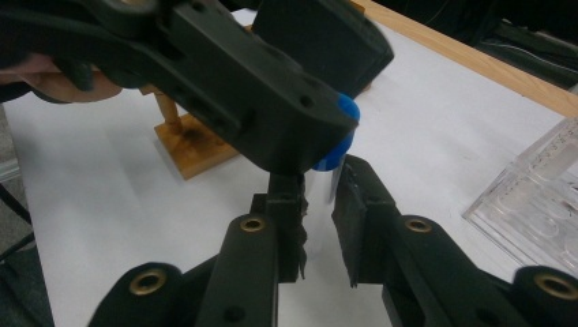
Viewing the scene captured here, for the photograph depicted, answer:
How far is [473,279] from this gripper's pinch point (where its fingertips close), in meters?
0.07

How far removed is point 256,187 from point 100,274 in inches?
5.24

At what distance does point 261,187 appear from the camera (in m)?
0.26

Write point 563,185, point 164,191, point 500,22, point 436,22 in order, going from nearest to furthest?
point 563,185 < point 164,191 < point 436,22 < point 500,22

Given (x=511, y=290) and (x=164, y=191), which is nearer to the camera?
(x=511, y=290)

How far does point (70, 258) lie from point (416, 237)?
251mm

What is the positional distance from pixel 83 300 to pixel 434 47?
535 mm

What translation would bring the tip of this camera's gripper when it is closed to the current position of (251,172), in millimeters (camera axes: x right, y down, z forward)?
(-43, 2, 163)

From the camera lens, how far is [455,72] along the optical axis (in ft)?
1.27

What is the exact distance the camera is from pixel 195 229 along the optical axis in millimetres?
237

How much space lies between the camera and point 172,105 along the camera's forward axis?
0.26m

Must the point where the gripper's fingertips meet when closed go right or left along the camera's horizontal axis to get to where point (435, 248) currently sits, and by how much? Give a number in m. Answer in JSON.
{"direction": "right", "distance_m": 0.022}

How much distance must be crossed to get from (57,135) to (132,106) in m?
0.08

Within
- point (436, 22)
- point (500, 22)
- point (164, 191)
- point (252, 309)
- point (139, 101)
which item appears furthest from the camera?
point (500, 22)

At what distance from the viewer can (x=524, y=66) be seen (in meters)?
1.52

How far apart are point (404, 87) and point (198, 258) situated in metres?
0.30

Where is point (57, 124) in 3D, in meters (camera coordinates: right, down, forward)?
(-0.243, -0.041, 0.310)

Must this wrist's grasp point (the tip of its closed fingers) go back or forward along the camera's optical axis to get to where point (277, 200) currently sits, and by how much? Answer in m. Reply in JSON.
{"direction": "back", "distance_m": 0.037}

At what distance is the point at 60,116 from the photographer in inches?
12.53

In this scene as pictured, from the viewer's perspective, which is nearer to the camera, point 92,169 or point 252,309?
point 252,309

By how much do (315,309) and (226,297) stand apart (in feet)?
0.56

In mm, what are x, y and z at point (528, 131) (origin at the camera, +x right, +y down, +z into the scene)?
(259, -34, 317)

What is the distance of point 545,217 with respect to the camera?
0.650 feet

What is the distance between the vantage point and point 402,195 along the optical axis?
0.26m

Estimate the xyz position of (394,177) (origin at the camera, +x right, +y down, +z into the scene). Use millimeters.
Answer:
(98, 14, 274)

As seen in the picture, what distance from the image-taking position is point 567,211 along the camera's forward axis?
184 mm

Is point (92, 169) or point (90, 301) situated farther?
point (92, 169)
